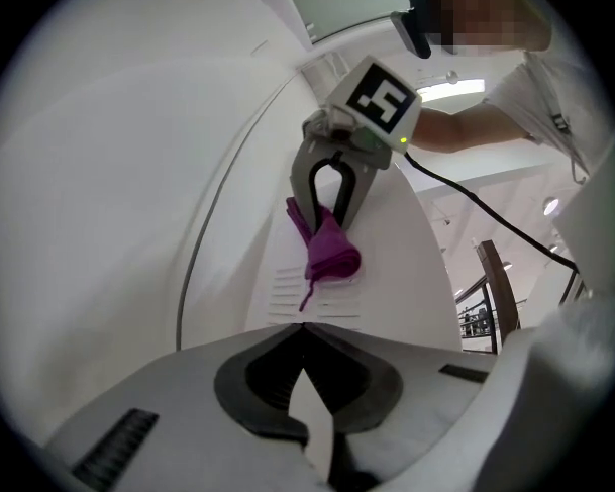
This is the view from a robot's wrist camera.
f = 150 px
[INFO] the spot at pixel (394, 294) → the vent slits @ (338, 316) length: 6.4 centimeters.
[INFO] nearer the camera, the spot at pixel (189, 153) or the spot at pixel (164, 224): The spot at pixel (164, 224).
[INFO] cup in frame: No.
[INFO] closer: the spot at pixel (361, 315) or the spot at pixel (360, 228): The spot at pixel (361, 315).
